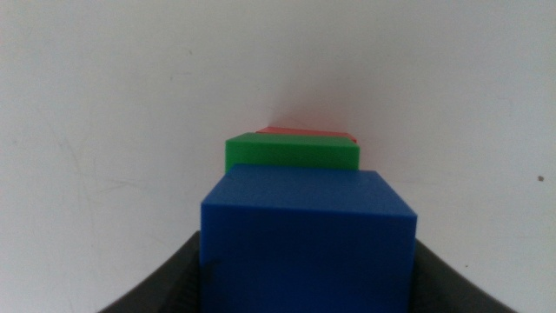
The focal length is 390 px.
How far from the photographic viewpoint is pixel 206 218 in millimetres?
95

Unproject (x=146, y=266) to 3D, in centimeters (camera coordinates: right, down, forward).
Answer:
(-8.5, 7.1, 25.4)

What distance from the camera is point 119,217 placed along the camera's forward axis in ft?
0.827

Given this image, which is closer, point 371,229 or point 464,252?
point 371,229

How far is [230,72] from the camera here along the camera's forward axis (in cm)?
23.6

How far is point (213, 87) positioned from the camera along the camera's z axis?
0.238 meters

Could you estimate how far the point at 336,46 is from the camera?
0.229 meters

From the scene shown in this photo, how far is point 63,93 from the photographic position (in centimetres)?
24.4

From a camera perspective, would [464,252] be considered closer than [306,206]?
No

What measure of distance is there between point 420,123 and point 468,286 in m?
0.157

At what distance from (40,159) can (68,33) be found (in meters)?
0.081

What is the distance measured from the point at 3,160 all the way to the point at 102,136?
0.068m

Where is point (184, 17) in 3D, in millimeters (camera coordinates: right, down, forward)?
(-55, -81, 233)

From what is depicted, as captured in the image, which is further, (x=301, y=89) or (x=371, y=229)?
(x=301, y=89)

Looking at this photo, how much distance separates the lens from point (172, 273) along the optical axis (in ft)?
0.291

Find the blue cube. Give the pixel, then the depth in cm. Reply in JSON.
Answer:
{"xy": [309, 235], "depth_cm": 9.4}

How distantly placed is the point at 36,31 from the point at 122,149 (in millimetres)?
87

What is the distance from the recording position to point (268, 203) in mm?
98
